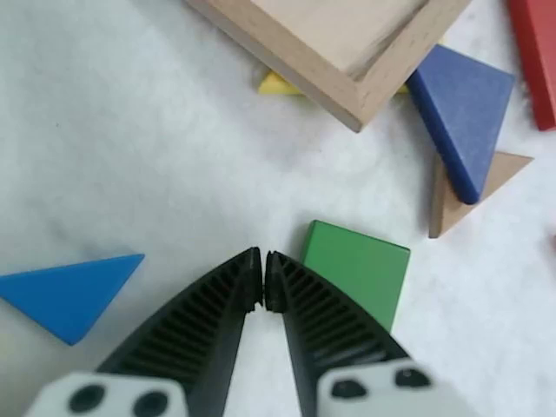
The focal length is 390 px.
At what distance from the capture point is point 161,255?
0.440 ft

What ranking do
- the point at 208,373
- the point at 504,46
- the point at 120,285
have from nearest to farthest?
the point at 208,373, the point at 120,285, the point at 504,46

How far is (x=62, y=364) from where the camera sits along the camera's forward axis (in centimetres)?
12.9

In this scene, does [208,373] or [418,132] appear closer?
[208,373]

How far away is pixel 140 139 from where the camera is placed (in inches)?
5.38

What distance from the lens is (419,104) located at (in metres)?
0.14

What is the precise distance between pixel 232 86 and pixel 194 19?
1.10 inches

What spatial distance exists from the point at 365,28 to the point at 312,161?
0.05 meters

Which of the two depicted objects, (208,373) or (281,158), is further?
(281,158)

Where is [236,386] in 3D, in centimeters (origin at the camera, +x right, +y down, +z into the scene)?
(-1.7, 6.0, 13.3)

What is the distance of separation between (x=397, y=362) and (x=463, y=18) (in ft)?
0.45

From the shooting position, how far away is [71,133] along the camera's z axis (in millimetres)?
134

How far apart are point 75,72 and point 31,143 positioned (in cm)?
2.9

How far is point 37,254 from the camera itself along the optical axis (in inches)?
5.13

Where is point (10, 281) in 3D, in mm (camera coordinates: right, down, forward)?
(-87, 23, 123)

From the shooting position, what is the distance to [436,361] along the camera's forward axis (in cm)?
14.1

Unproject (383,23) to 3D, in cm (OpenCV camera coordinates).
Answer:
(3.3, -6.5, 13.7)

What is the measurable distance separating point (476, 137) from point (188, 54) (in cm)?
10.5

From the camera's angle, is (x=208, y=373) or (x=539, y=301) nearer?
(x=208, y=373)

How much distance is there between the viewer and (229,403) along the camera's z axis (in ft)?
0.43

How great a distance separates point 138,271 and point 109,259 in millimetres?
10

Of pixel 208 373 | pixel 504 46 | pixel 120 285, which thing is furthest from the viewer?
pixel 504 46

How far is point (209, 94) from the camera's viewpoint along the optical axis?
140 millimetres
